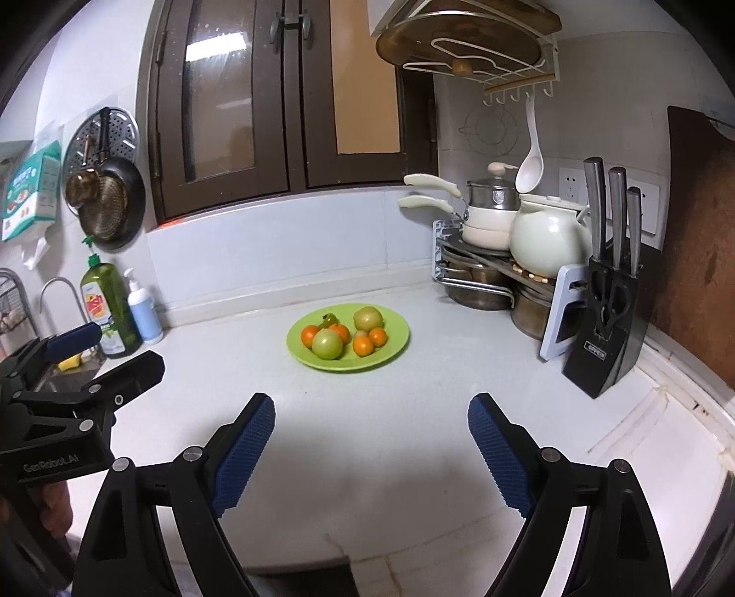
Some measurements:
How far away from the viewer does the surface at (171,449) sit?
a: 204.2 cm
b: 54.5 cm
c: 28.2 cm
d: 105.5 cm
c: 28.2 cm
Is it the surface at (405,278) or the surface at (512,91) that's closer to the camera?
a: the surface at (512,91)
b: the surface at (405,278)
a: the surface at (512,91)
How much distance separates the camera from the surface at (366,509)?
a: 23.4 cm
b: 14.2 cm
a: 23.4 cm
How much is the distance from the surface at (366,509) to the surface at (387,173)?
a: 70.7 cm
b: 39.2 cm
a: 70.7 cm
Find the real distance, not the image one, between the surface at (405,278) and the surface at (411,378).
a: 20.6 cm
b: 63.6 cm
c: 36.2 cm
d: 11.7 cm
c: 36.2 cm
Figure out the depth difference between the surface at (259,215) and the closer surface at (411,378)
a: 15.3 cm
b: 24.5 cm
a: 15.3 cm
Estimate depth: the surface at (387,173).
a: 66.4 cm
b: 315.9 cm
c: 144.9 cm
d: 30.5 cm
a: 66.4 cm
